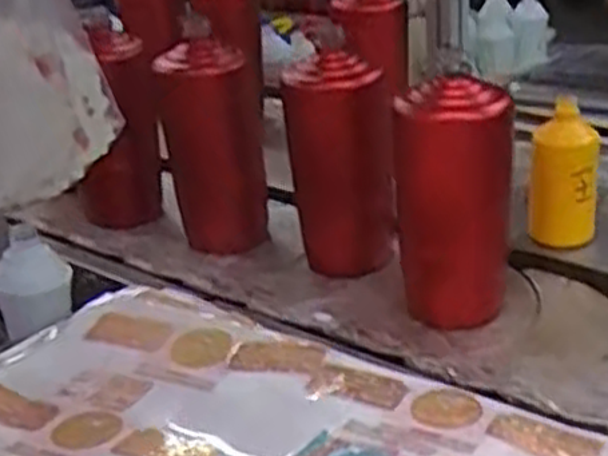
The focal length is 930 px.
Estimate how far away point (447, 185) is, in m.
0.643
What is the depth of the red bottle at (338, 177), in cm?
75.9
